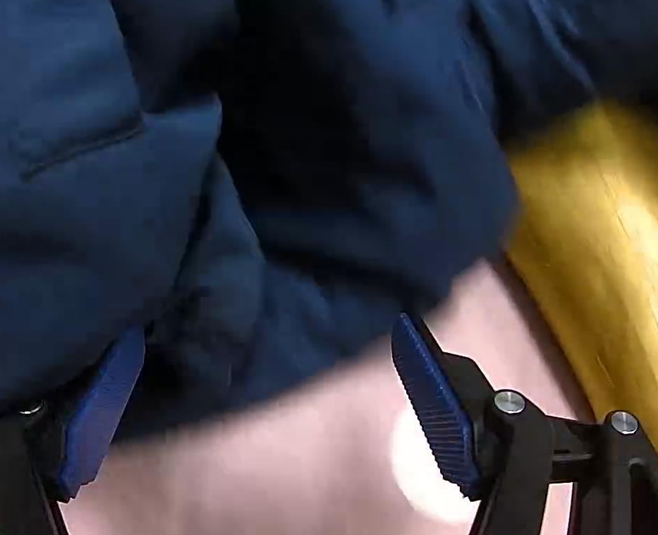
How far away does the surface at (7, 417) sit from the point where this was shot?
Answer:
6.2 centimeters.
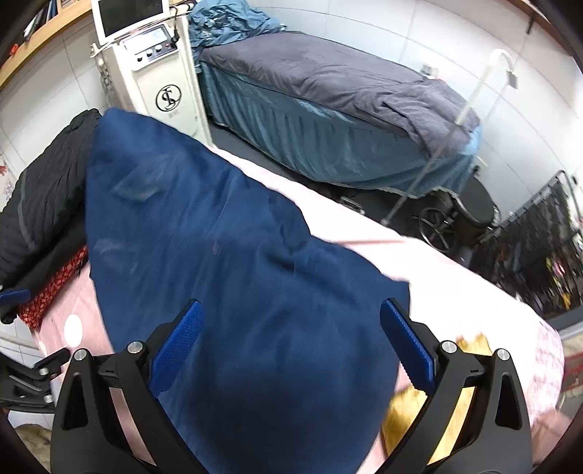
How far away does the surface at (431, 140) sit from the point where this was shot?
Answer:
56.6 centimeters.
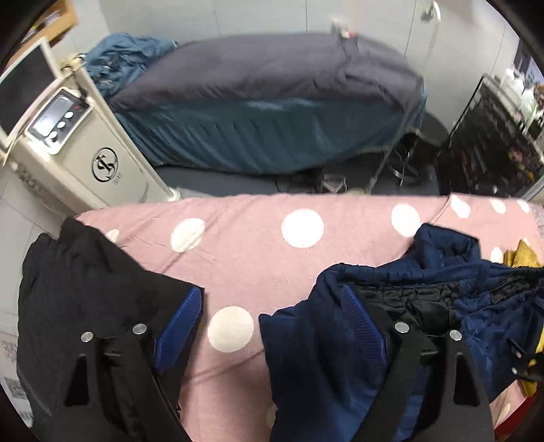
How far away does the surface at (253, 283) sit from the point where this was shot?
Answer:
30.7 centimeters.
